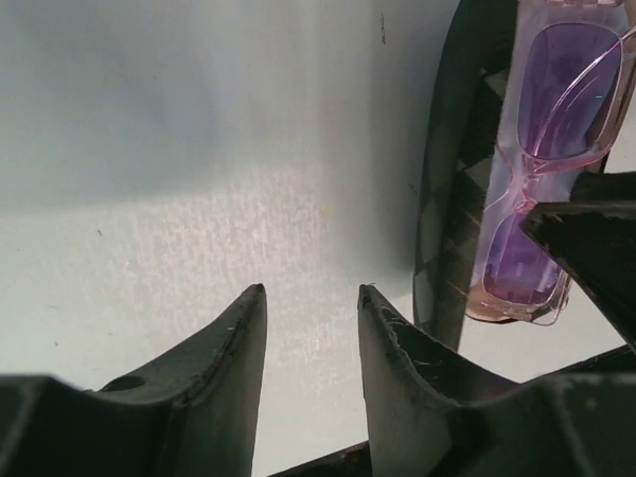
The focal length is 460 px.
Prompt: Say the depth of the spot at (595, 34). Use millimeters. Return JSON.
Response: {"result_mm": 162}

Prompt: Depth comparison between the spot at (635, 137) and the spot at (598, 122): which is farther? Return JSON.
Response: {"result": "spot at (635, 137)"}

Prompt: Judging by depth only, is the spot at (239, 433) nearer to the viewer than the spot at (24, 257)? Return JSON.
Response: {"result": true}

